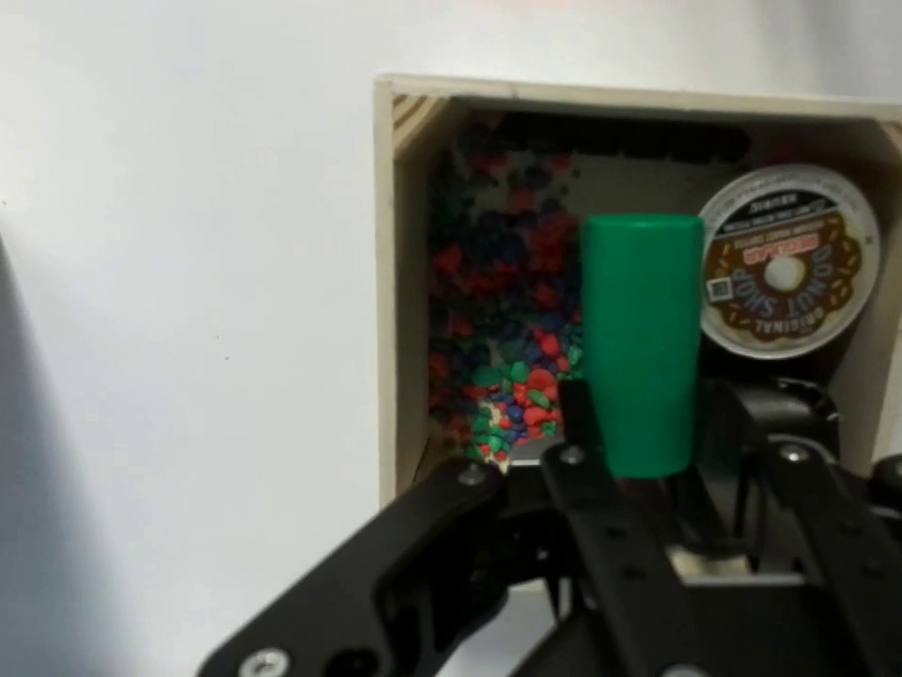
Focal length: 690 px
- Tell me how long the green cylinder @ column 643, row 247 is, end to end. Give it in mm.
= 62
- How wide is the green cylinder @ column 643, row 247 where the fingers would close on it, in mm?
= 27
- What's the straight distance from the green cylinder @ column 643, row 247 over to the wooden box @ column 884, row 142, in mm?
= 64
